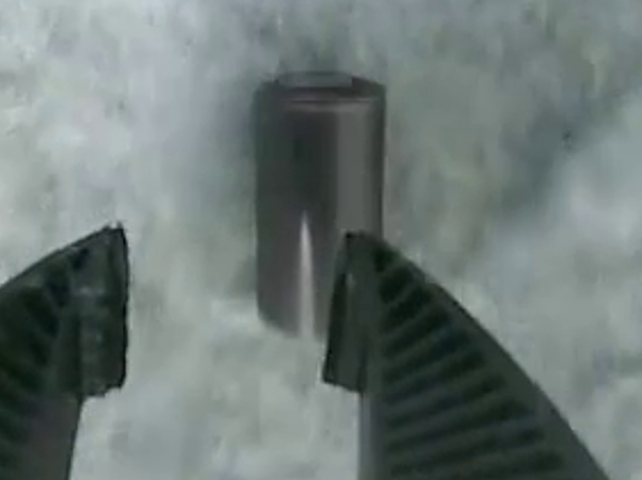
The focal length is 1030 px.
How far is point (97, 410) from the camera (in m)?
0.16
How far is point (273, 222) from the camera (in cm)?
14.9
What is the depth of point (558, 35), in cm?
15.0
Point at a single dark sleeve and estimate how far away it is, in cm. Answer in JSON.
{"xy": [316, 181], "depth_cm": 14.3}
